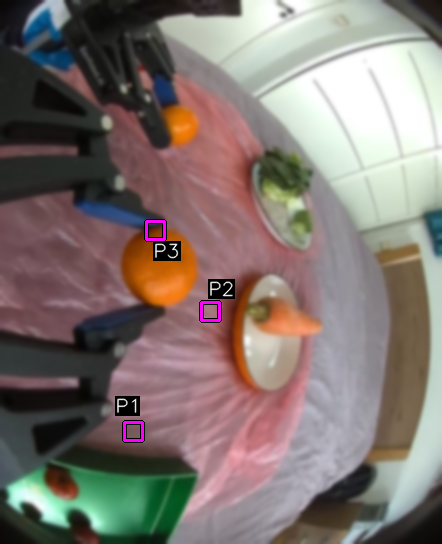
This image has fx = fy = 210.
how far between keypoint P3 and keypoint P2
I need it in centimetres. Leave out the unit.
13.6
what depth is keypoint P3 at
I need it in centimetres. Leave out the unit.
10.9
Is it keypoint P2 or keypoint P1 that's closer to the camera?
keypoint P1
